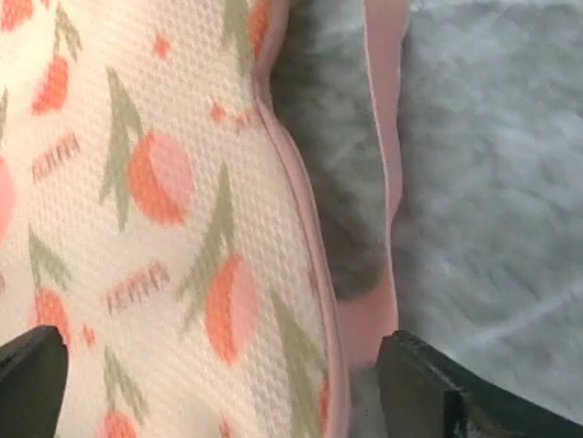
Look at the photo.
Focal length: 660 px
point (123, 87) camera range: 21.0 centimeters.
point (312, 167) distance from the pink edging strip located at (380, 128): 2.7 centimeters.
distance from camera to the pink edging strip located at (380, 128): 21.8 centimeters.
